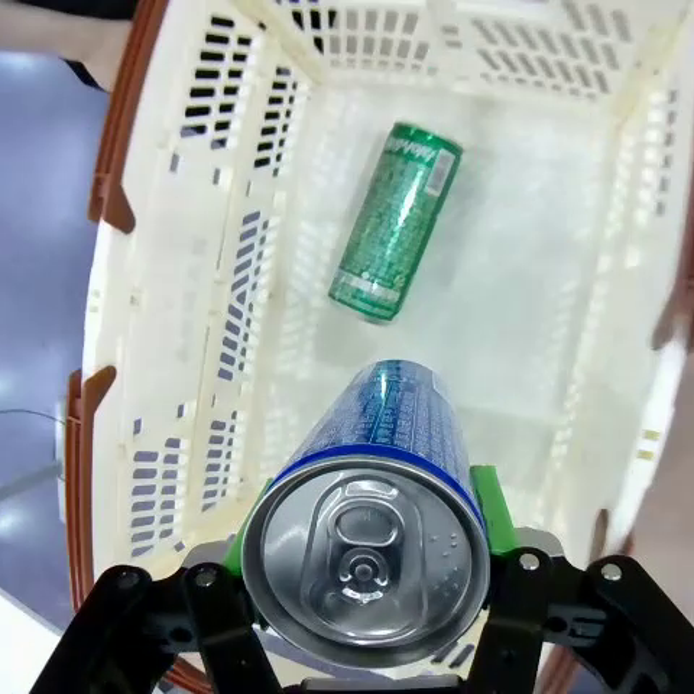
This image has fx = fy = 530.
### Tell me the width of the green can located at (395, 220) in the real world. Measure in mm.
49 mm

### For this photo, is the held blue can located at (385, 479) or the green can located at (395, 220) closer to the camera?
the held blue can

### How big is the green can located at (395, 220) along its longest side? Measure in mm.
128 mm

